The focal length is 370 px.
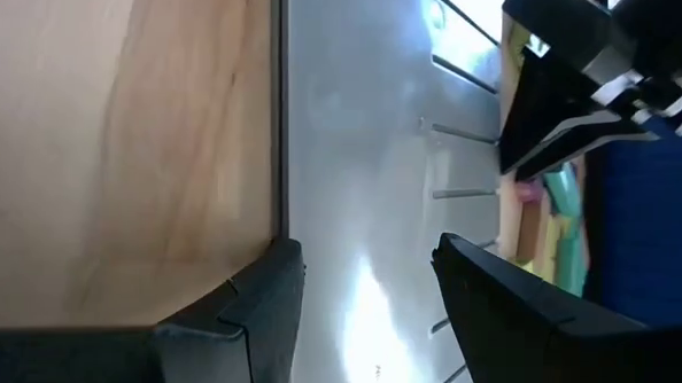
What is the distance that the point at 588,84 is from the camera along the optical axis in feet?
0.61

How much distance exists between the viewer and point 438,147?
0.18 meters

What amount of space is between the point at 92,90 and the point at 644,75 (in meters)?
0.24

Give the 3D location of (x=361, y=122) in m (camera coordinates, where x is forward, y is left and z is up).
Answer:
(0.133, -0.007, 0.025)

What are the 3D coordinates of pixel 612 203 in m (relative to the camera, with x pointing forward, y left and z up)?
(0.492, -0.363, -0.016)

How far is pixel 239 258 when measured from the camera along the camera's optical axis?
0.10 meters

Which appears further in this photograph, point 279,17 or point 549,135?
point 549,135

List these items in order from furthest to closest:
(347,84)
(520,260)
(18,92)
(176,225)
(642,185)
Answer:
(642,185) → (520,260) → (347,84) → (176,225) → (18,92)

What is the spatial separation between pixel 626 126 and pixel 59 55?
27.2cm

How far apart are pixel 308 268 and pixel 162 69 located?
6.7 centimetres

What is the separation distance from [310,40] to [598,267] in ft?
1.77

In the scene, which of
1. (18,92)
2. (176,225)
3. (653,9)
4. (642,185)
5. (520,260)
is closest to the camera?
(18,92)

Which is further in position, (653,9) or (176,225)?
(653,9)

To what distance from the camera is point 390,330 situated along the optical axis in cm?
14.7

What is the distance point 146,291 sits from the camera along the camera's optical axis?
79mm

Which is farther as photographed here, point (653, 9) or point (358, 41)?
point (653, 9)

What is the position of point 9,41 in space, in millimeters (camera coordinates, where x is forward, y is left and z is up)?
(62, 56, 25)

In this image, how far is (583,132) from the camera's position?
0.766 feet

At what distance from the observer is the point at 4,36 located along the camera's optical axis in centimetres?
6.1

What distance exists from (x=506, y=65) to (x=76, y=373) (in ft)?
0.89

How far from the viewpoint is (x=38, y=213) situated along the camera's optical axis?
0.214 feet

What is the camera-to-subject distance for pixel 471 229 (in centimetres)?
20.8

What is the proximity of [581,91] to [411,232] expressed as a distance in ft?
0.40
